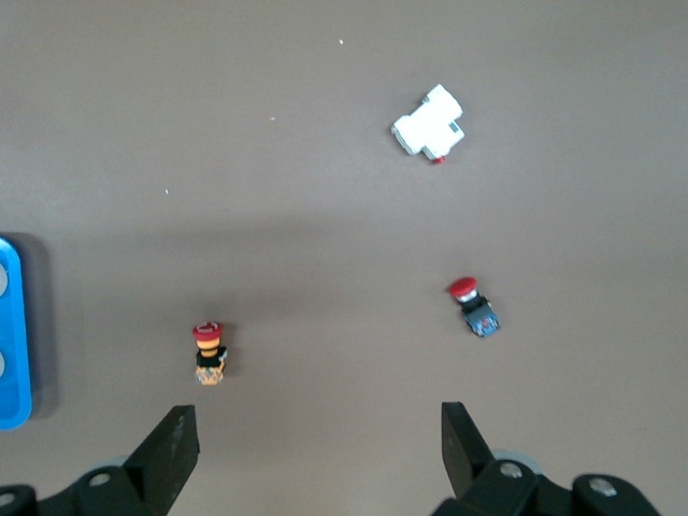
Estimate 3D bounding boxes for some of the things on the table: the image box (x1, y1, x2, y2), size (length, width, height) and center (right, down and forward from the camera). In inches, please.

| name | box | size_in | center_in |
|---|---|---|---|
| toy figurine | [192, 321, 227, 386] | [3.1, 1.4, 1.4] | [-7.0, 5.0, 22.1] |
| toy figurine | [448, 277, 500, 338] | [3.2, 1.5, 1.2] | [6.8, 2.6, 22.0] |

